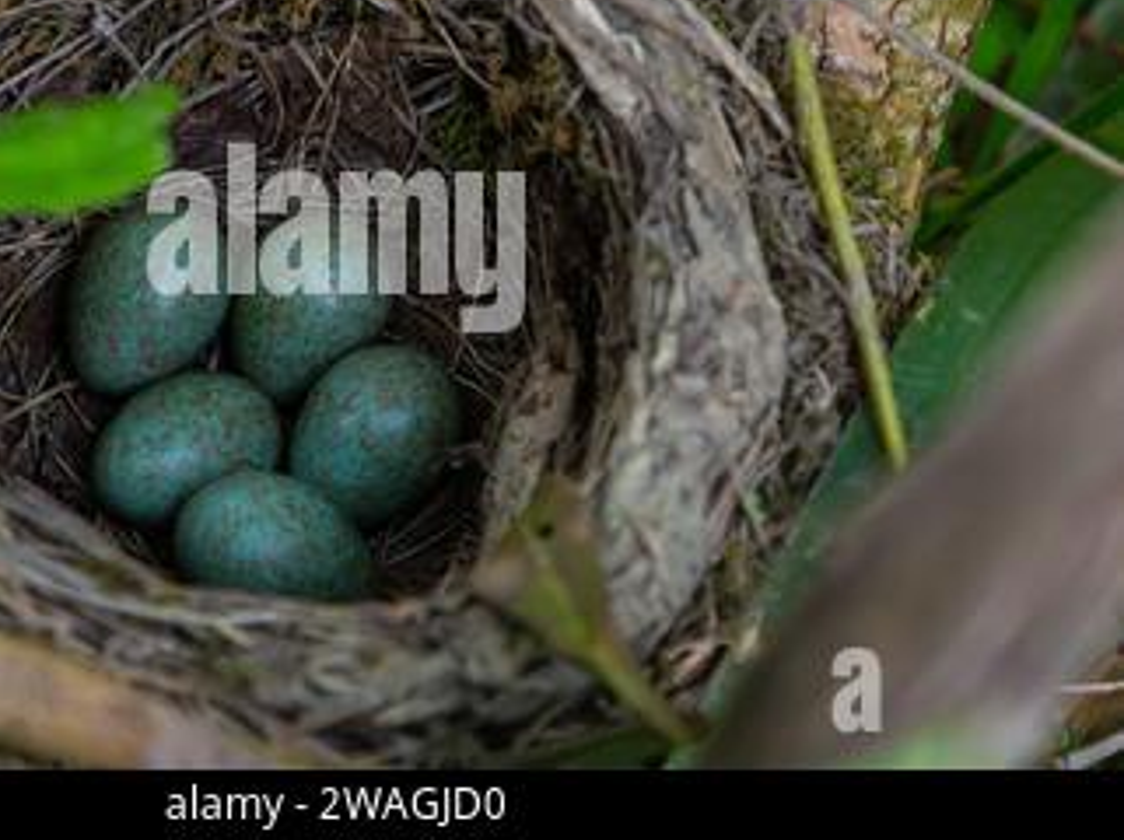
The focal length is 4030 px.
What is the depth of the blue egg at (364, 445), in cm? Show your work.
Edges: (432, 356), (327, 496)
Physical size ≈ 2.5 cm
Size in pixels = √((432 − 327)² + (496 − 356)²) = 175 px
Depth = focal length × physical size / size in pixels = 4030 × 2.5 / 175 = 57.6 cm
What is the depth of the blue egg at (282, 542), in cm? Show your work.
Edges: (173, 526), (367, 547)
Physical size ≈ 2.7 cm
Size in pixels = √((367 − 173)² + (547 − 526)²) = 195 px
Depth = focal length × physical size / size in pixels = 4030 × 2.7 / 195 = 55.8 cm
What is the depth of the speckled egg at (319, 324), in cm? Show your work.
Edges: (333, 211), (282, 403)
Physical size ≈ 2.9 cm
Size in pixels = √((333 − 282)² + (403 − 211)²) = 199 px
Depth = focal length × physical size / size in pixels = 4030 × 2.9 / 199 = 58.7 cm
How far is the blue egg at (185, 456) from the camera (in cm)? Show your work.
Edges: (93, 488), (267, 398)
Physical size ≈ 2.8 cm
Size in pixels = √((267 − 93)² + (488 − 398)²) = 196 px
Depth = focal length × physical size / size in pixels = 4030 × 2.8 / 196 = 57.6 cm
